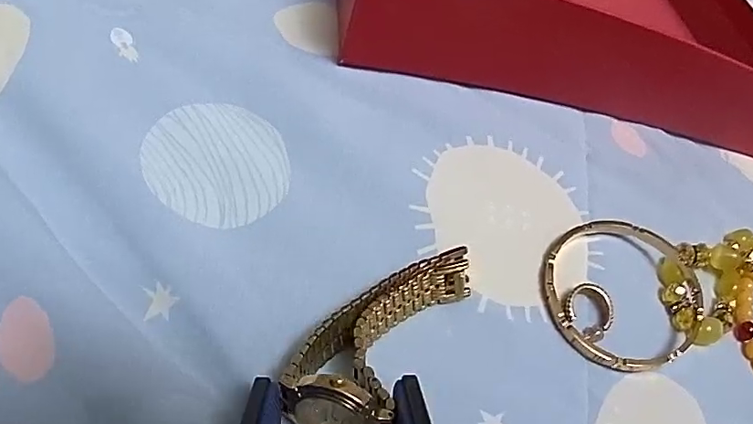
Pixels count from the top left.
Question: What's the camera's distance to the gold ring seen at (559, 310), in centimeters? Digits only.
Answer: 16.2

